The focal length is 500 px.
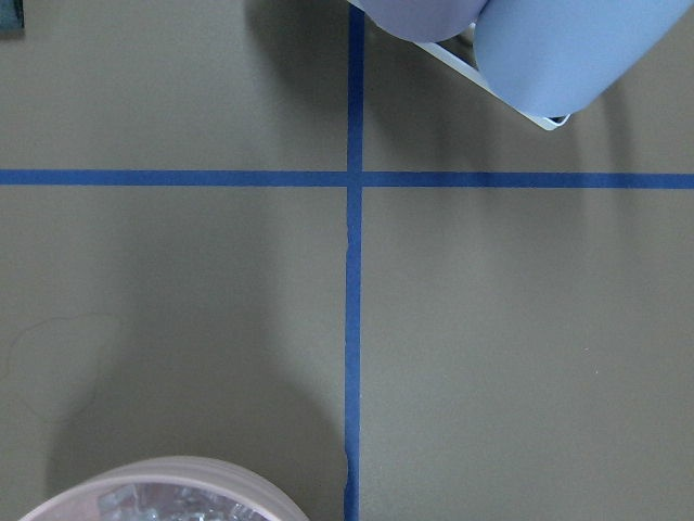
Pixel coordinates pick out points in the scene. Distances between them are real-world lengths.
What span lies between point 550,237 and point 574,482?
0.17m

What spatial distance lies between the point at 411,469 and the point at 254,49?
29.9 cm

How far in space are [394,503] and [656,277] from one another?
0.23 metres

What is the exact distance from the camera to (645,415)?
340 mm

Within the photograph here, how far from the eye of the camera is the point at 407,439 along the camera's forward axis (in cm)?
34.0

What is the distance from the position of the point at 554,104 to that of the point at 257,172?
183 millimetres

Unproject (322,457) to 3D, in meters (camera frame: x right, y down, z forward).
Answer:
(-0.017, 0.134, 0.339)

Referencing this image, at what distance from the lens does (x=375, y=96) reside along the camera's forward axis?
0.33 m

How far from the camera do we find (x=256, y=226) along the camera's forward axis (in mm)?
333

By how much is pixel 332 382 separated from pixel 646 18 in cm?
26.1

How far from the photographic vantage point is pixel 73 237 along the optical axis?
332mm

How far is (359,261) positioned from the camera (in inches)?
13.17

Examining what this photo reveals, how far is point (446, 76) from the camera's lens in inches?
12.98

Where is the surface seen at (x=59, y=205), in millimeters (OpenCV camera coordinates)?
(-191, -35, 331)

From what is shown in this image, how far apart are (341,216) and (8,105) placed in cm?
23.0

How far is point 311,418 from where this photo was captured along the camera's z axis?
1.110 feet

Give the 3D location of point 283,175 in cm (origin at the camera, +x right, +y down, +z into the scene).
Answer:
(-4.3, -5.5, 33.2)

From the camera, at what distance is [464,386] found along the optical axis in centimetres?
33.9
